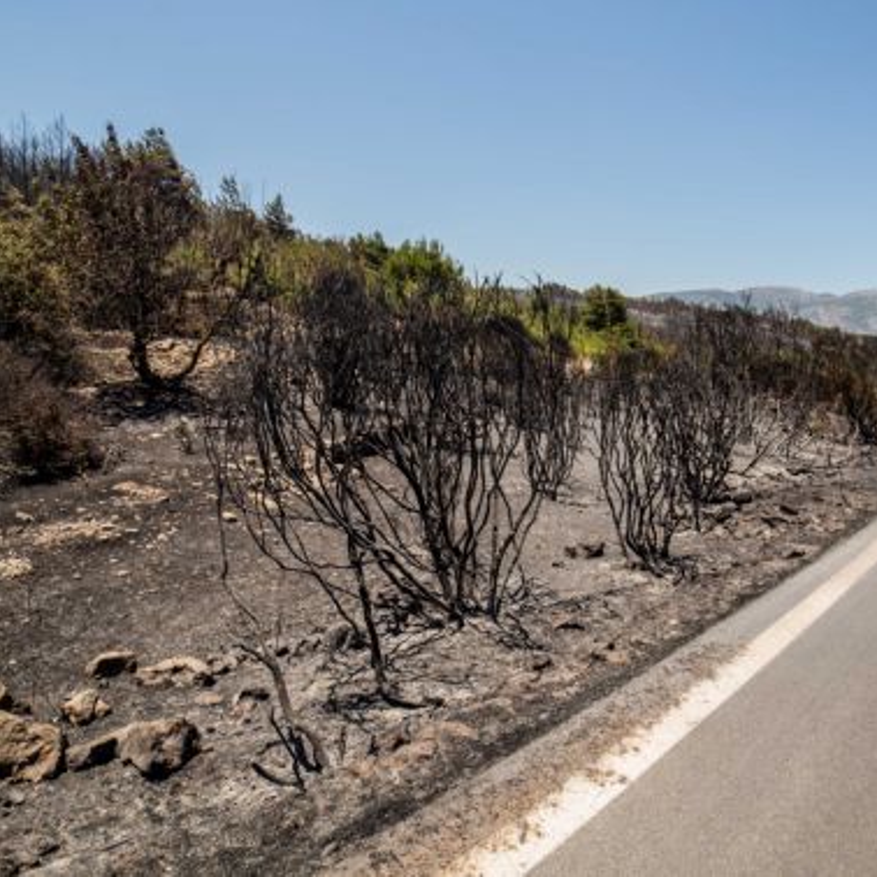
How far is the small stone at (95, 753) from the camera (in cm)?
259.5
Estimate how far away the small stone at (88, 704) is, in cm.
310.7
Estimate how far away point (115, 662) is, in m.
3.553
